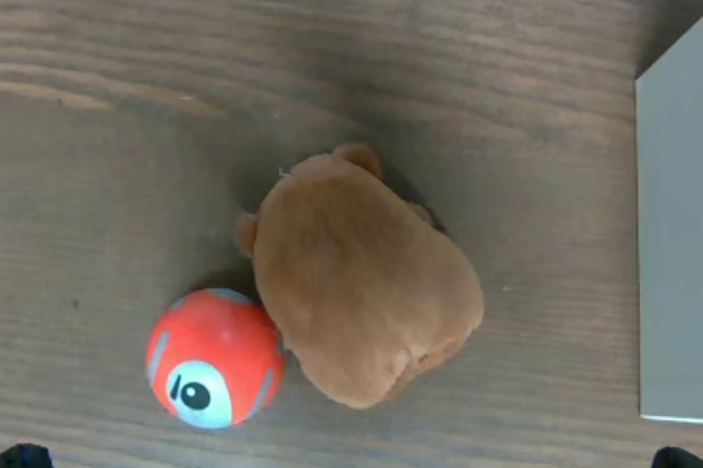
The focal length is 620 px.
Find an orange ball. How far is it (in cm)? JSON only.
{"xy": [214, 352], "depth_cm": 24.6}
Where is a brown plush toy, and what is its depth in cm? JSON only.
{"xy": [367, 285], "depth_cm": 22.6}
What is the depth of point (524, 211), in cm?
32.6
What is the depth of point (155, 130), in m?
0.323
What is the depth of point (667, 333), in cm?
28.9
